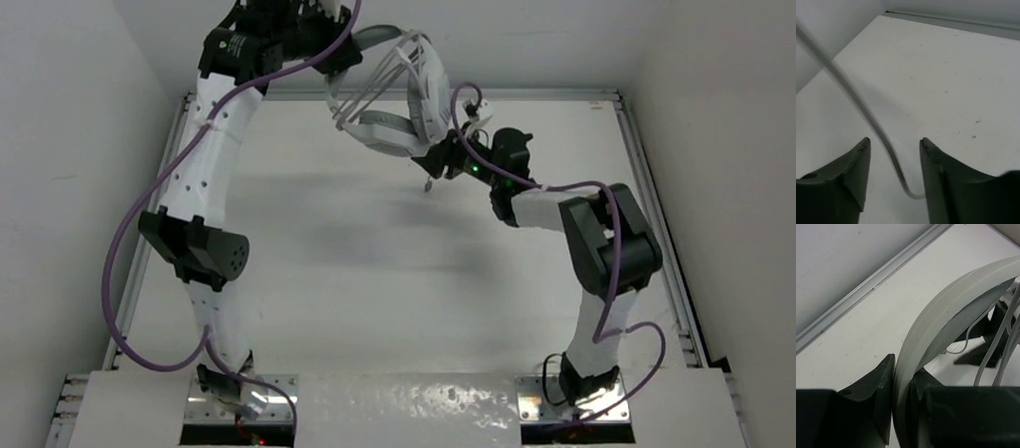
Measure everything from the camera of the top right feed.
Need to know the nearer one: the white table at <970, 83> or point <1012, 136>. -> point <1012, 136>
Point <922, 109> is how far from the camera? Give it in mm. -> 358 millimeters
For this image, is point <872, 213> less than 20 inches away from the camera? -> yes
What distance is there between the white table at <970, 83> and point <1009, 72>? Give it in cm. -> 7 centimeters
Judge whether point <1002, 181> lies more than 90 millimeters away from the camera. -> no
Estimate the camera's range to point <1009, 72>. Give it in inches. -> 13 inches
